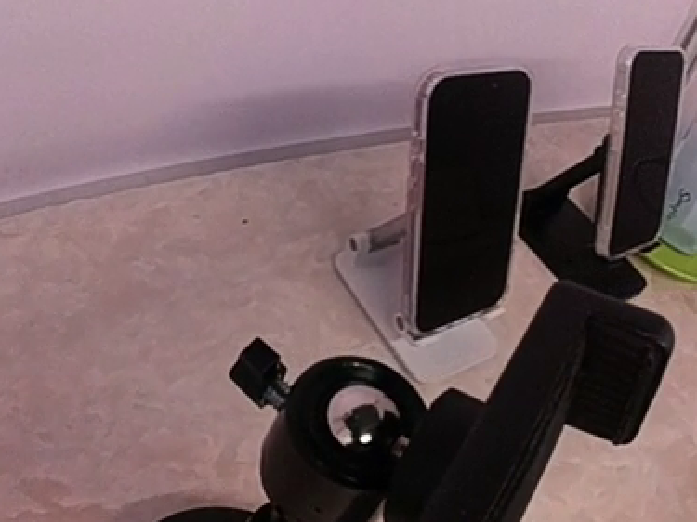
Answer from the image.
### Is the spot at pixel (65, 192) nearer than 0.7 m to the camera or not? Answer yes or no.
yes

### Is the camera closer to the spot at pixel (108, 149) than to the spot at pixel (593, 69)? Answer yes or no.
yes

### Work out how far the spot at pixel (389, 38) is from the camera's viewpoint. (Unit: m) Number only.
0.501

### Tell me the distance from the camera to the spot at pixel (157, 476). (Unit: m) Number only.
0.315

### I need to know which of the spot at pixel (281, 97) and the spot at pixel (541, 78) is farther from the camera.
spot at pixel (541, 78)

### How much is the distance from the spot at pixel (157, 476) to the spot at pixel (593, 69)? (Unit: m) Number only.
0.582

